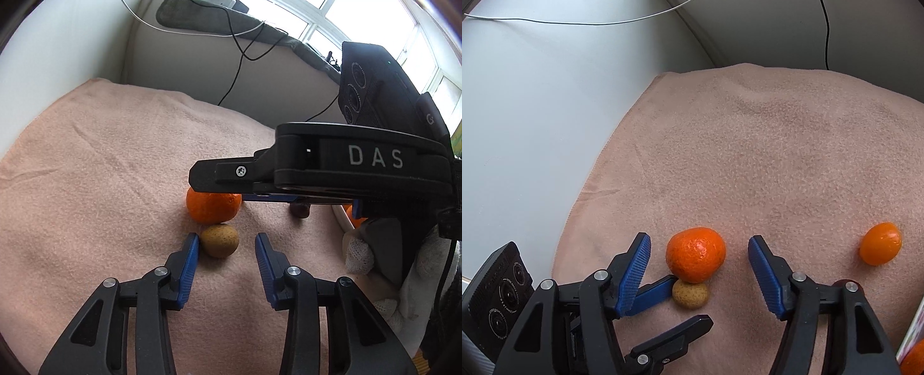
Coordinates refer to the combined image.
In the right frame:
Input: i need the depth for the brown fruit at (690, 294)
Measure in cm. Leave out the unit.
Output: 11.5
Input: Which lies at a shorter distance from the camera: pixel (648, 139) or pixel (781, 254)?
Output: pixel (781, 254)
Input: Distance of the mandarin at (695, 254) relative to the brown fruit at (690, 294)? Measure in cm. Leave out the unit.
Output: 3.2
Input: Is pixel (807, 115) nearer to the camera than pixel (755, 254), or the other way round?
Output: pixel (755, 254)
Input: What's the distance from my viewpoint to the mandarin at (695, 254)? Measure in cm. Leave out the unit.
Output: 11.0
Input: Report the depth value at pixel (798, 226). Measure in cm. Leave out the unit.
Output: 10.9
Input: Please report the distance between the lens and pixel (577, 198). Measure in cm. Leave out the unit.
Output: 27.0
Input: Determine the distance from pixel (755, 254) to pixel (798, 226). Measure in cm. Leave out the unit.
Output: 3.6
